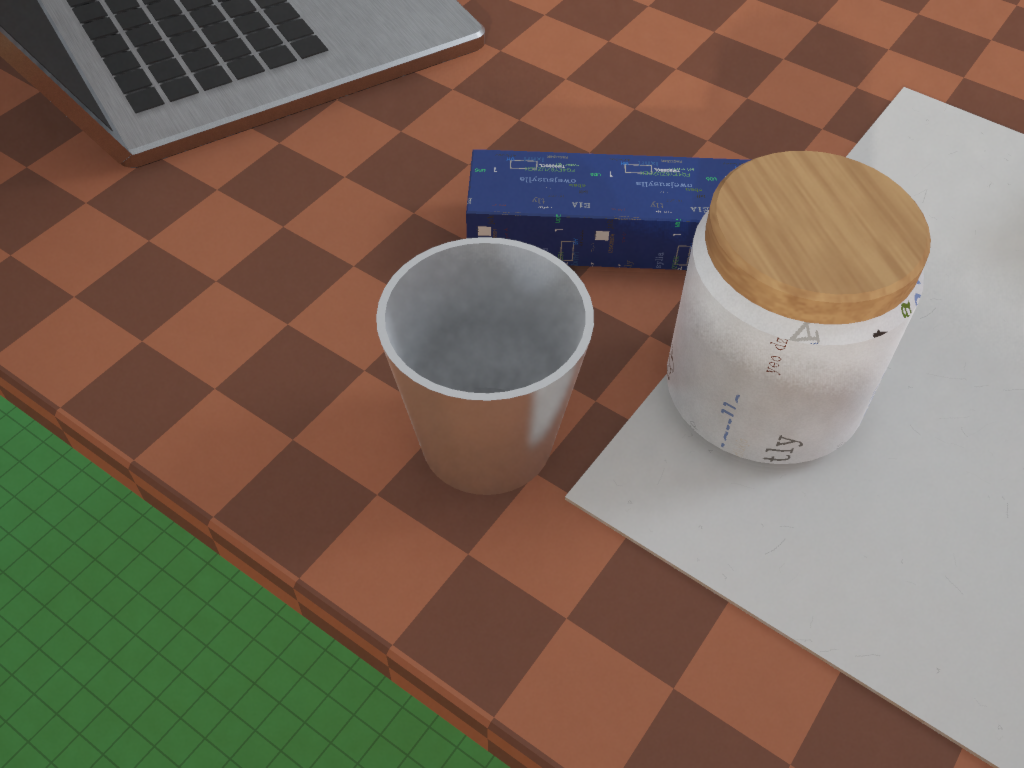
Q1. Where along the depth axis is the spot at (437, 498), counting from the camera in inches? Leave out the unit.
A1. 16.2

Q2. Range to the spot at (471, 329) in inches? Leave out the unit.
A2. 16.5

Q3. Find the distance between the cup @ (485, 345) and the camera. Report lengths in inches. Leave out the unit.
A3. 16.7

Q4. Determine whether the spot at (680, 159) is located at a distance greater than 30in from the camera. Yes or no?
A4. no

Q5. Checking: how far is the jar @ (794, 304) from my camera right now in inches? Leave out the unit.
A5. 13.7

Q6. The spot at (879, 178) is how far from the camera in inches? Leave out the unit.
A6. 14.9

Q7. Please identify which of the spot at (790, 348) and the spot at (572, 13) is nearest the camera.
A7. spot at (790, 348)

